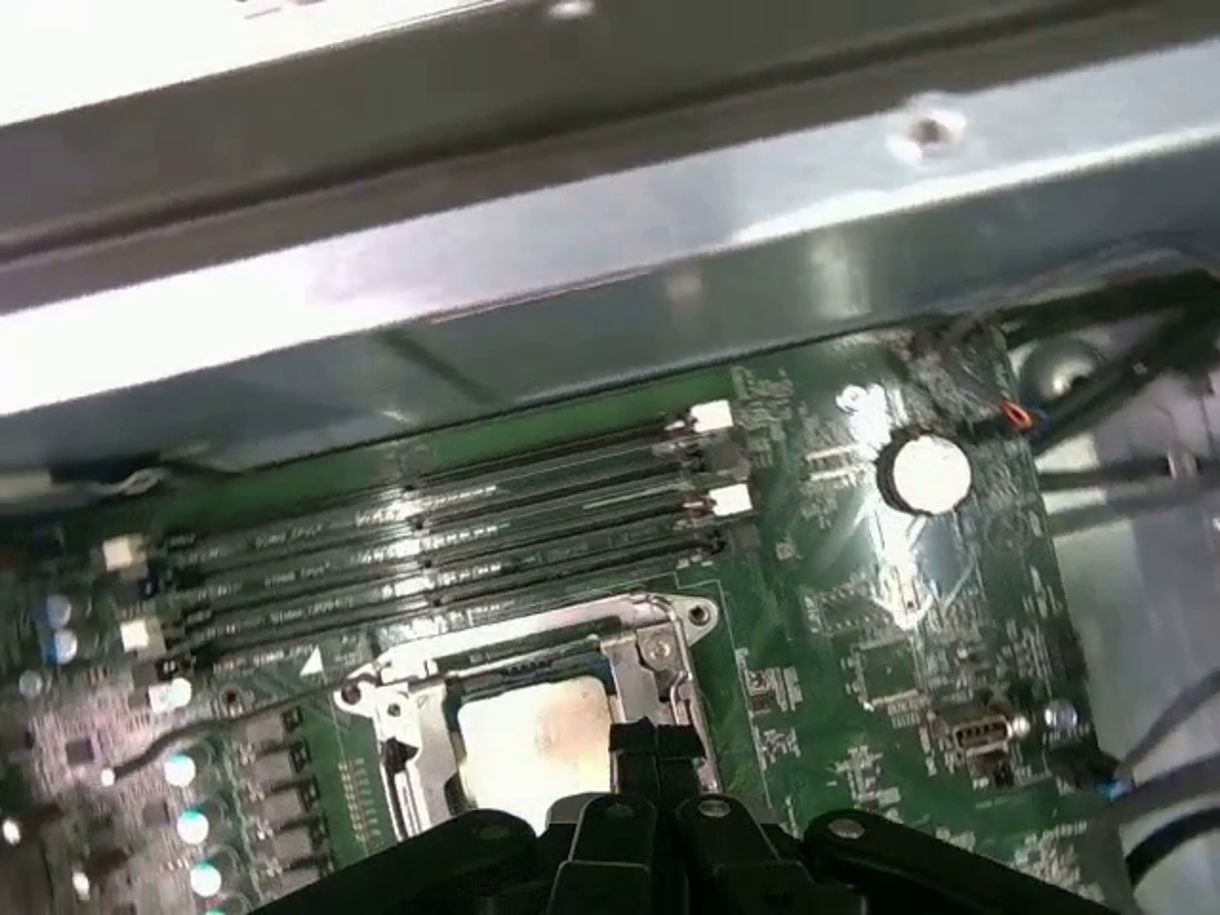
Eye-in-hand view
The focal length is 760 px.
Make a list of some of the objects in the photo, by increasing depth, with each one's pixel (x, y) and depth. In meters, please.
- black cable: [1186, 782], 0.163 m
- silver CPU processor: [517, 717], 0.193 m
- black cable: [170, 738], 0.201 m
- green motherboard: [891, 635], 0.202 m
- black cable: [1184, 342], 0.206 m
- black cable: [1169, 837], 0.206 m
- black cable: [1205, 689], 0.215 m
- black cable: [1108, 304], 0.216 m

